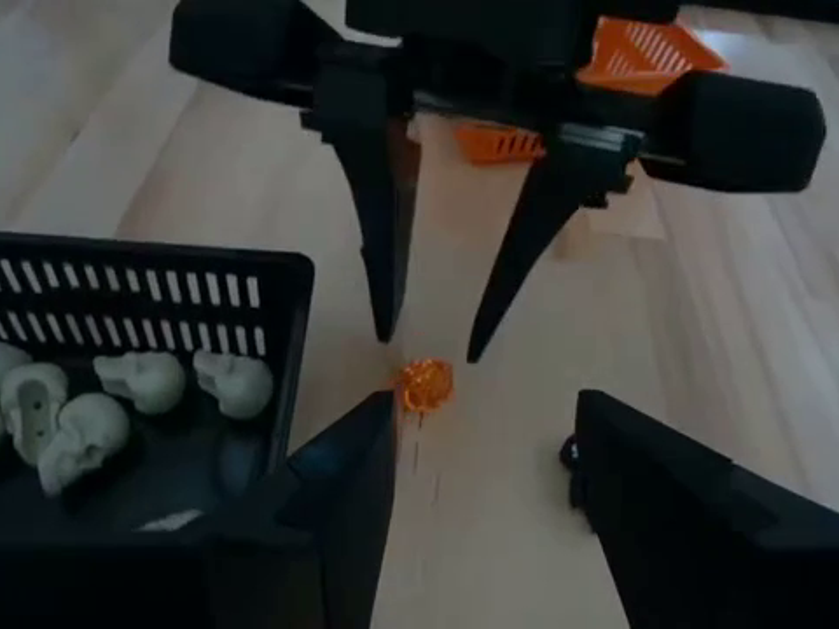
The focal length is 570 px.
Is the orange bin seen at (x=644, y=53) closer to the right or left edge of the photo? Right
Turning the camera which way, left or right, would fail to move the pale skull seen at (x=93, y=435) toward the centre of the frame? Right
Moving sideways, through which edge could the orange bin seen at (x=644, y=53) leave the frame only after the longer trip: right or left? Left
